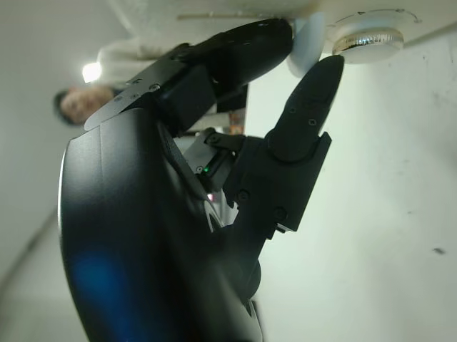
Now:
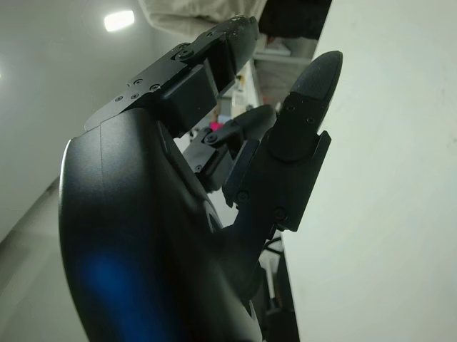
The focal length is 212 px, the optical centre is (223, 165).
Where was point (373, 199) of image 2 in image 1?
[284, 242]
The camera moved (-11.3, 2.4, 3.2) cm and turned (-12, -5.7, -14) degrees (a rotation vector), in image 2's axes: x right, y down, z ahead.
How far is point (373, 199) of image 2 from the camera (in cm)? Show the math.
In image 1: (284, 242)
Lens distortion: small
With the camera's turn undone = (284, 242) rotated by (12, 5.7, 14) degrees = (288, 211)
Shift in x = 288 - 373 = -85 px
Pixels from centre = 288 - 223 = 65 px
Depth = (focal length * move right - pixels from centre * move ahead) / shift = (212 * (-11.3) - 65 * 3.2) / (-85) = (-2395.6 - 208) / (-85) = -2603.6 / (-85) = 30.6 cm
